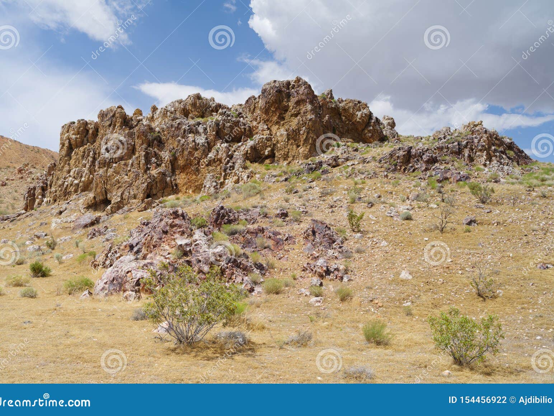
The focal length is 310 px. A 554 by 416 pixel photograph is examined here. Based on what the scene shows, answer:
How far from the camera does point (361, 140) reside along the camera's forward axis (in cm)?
3404

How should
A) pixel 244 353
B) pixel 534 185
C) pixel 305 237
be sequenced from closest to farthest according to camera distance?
pixel 244 353
pixel 305 237
pixel 534 185

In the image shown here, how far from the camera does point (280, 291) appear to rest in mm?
11368

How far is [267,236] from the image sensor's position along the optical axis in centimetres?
1486

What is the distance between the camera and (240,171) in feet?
93.5

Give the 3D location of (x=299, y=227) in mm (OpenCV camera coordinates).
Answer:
(1120, 978, 15607)

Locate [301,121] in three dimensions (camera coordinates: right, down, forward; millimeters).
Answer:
(2348, -8307, 29839)

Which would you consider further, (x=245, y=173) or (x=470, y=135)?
(x=245, y=173)

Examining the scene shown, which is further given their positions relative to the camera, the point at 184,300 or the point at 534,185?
the point at 534,185

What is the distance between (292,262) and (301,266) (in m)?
0.49

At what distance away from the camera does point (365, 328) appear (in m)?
7.86

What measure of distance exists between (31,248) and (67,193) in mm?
12523

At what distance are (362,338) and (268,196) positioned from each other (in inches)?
618

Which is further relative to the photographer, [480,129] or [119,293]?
[480,129]

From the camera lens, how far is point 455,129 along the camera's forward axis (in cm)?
2555

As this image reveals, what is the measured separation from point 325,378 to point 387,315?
5.01m

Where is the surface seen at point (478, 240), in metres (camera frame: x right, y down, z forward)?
(8.39, 1.37, 13.00)

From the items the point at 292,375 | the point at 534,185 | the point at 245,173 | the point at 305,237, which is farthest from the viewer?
the point at 245,173

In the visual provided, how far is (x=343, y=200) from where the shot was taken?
19035 mm

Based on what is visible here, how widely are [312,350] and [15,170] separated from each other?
246ft

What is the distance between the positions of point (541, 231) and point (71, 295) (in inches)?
747

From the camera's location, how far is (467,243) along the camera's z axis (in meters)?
12.9

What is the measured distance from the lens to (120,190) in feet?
97.5
